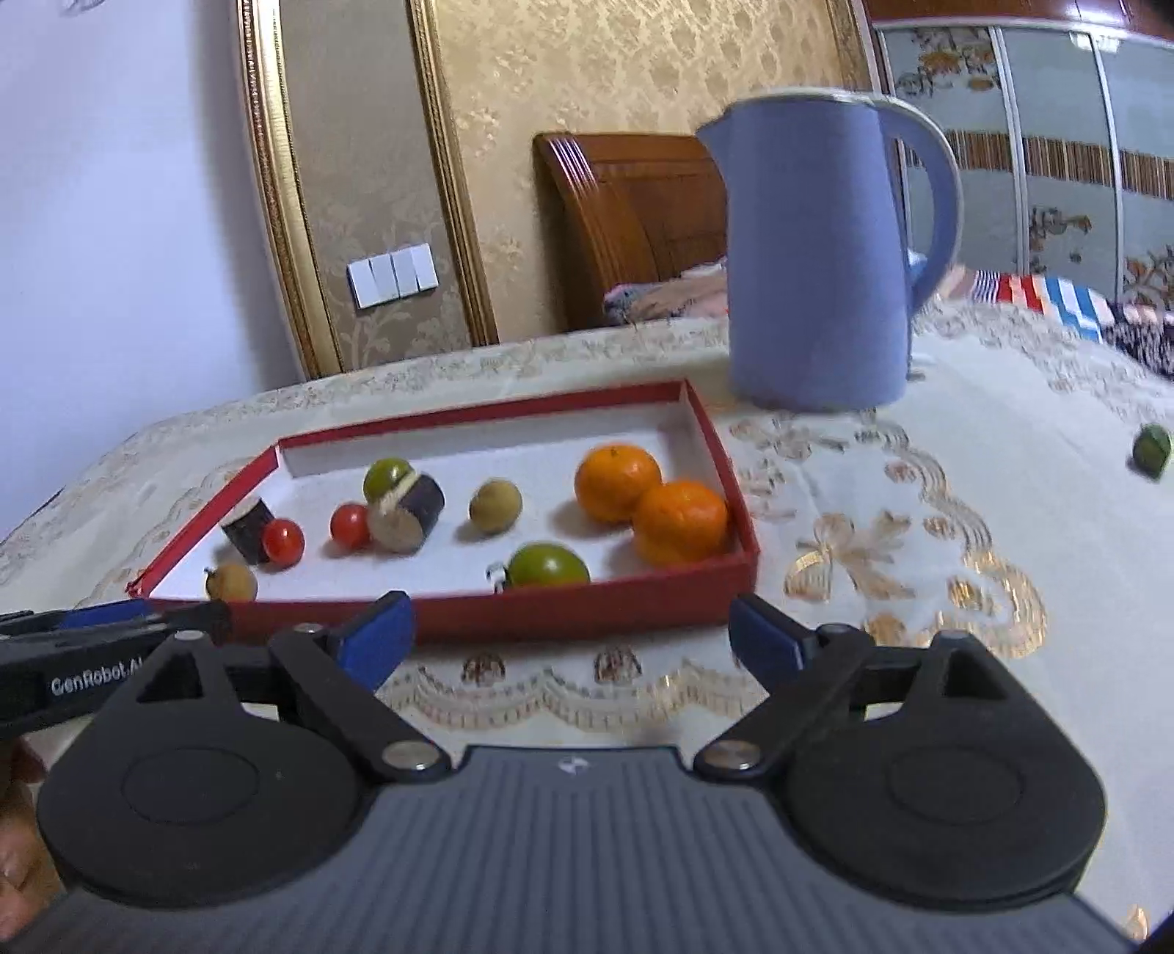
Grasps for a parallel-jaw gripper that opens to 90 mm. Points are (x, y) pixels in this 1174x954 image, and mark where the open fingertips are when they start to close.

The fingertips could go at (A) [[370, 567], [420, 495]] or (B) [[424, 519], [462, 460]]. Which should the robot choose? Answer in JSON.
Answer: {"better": "A", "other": "finger_hits_object"}

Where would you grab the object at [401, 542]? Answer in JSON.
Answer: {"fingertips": [[354, 558], [461, 493]]}

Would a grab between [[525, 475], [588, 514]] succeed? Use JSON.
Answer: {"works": false, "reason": "misses"}

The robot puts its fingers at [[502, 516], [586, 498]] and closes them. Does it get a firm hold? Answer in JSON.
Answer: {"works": false, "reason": "finger_hits_object"}

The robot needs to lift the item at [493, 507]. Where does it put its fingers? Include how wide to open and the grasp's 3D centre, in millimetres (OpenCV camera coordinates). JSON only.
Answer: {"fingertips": [[462, 536], [534, 504]], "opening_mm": 44, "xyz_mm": [-39, 30, 294]}

